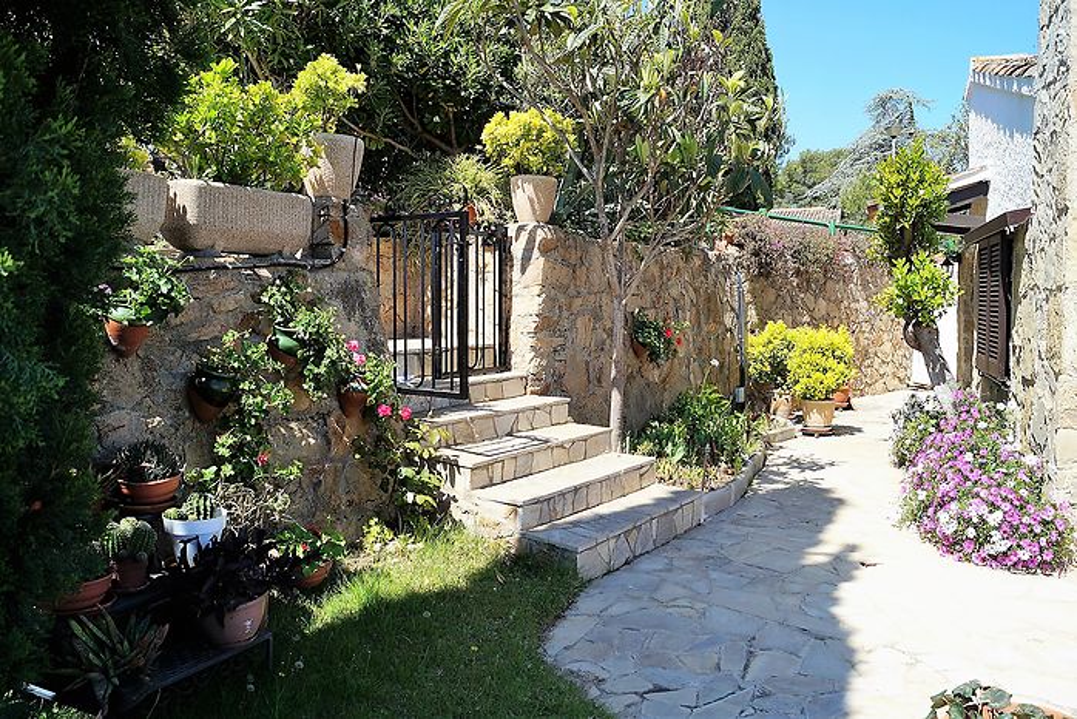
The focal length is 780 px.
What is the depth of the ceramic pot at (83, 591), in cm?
262.9
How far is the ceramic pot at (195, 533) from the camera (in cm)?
331.2
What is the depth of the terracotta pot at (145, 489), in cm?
321.3
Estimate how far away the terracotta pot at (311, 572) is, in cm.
387.3
